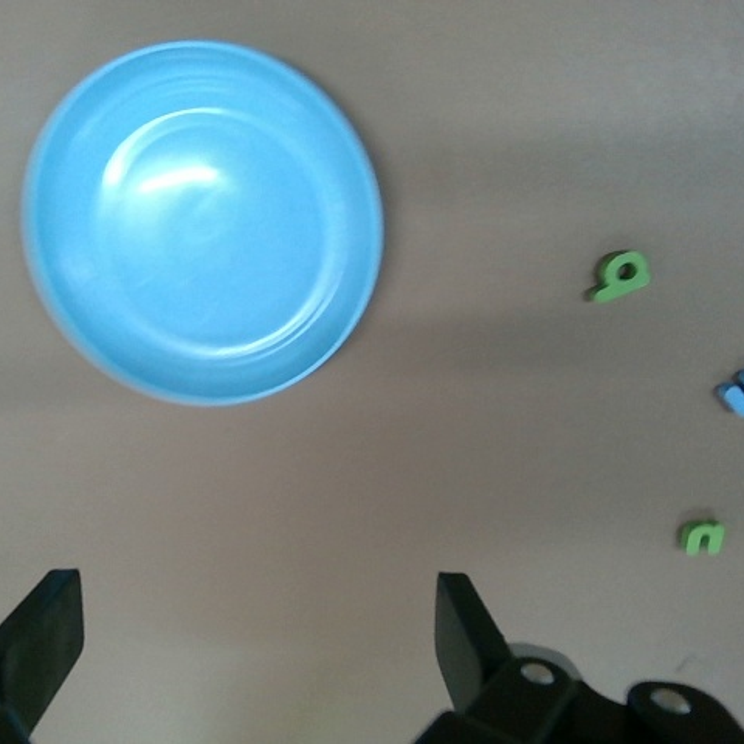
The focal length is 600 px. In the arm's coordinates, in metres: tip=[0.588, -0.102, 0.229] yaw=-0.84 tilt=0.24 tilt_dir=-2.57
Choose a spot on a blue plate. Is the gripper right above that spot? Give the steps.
Blue plate: pixel (203, 202)
Going straight down, the gripper lands at: (292, 369)
Offset right in the image ≈ -0.049 m
Offset up in the image ≈ 0.098 m
Image right, in the arm's axes = (cos(yaw), sin(yaw)) = (cos(-0.84), sin(-0.84)) = (0.667, -0.745)
Image up, in the arm's axes = (-sin(yaw), cos(yaw)) = (0.745, 0.667)
Move = offset right × image right + offset up × image up = -0.049 × (0.667, -0.745) + 0.098 × (0.745, 0.667) = (0.040, 0.102) m
Goal = tip + move = (0.588, -0.102) + (0.040, 0.102) = (0.628, 0.000) m
Length of the move = √(0.040² + 0.102²) = 0.110 m
Lined up (within 0.02 m)? 0.110 ≥ 0.02, so no
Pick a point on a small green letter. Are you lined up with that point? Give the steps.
Small green letter: pixel (696, 533)
Going straight down, the gripper lands at: (292, 369)
Offset right in the image ≈ 0.278 m
Offset up in the image ≈ -0.127 m
Image right, in the arm's axes = (cos(yaw), sin(yaw)) = (cos(-0.84), sin(-0.84)) = (0.667, -0.745)
Image up, in the arm's axes = (-sin(yaw), cos(yaw)) = (0.745, 0.667)
Move = offset right × image right + offset up × image up = 0.278 × (0.667, -0.745) + (-0.127) × (0.745, 0.667) = (0.091, -0.292) m
Goal = tip + move = (0.588, -0.102) + (0.091, -0.292) = (0.679, -0.394) m
Length of the move = √(0.091² + (-0.292)²) = 0.306 m
Lined up (within 0.02 m)? 0.306 ≥ 0.02, so no
